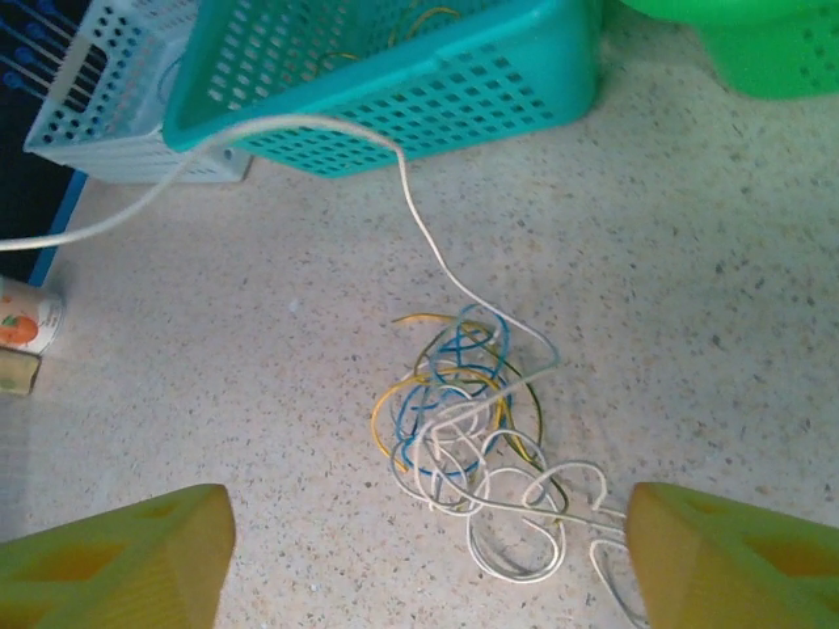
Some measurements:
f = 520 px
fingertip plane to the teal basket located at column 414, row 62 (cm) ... 15
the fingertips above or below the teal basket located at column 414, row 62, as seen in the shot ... below
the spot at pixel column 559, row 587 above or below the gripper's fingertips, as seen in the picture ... below
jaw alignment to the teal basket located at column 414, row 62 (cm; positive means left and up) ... [0, 7]
